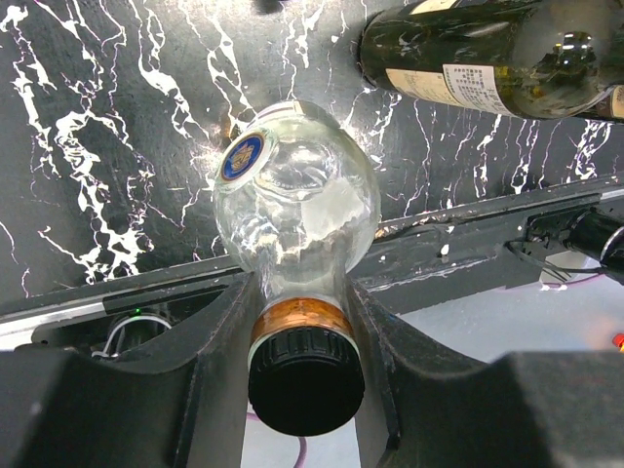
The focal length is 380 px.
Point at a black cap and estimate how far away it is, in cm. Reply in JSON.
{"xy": [306, 380], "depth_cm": 9.6}
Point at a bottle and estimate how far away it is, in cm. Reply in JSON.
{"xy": [297, 190], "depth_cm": 14.8}
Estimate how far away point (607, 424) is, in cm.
3.0
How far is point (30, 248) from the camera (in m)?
0.341
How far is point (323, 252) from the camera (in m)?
0.142
